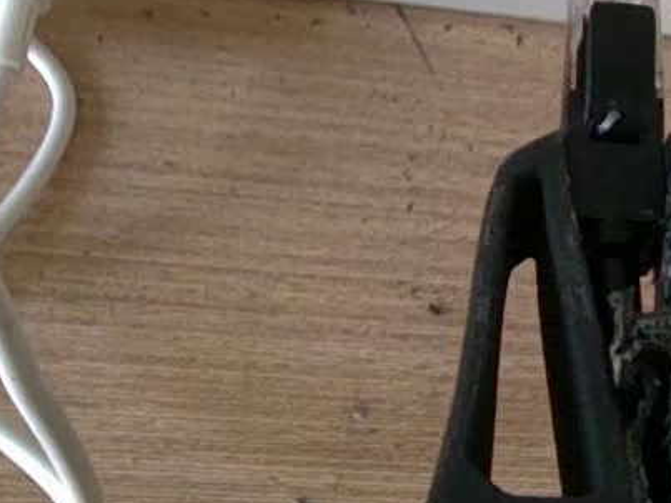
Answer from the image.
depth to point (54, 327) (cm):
16.5
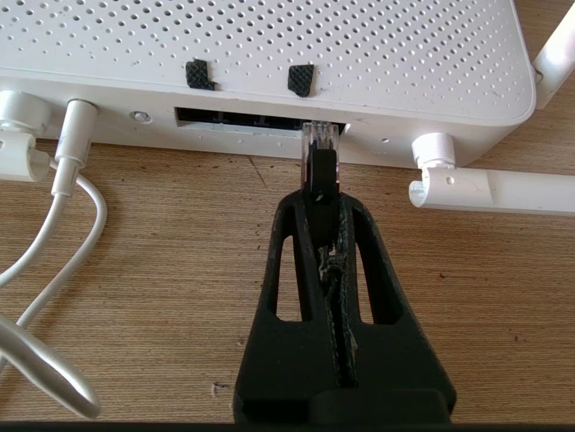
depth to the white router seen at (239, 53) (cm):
12.7
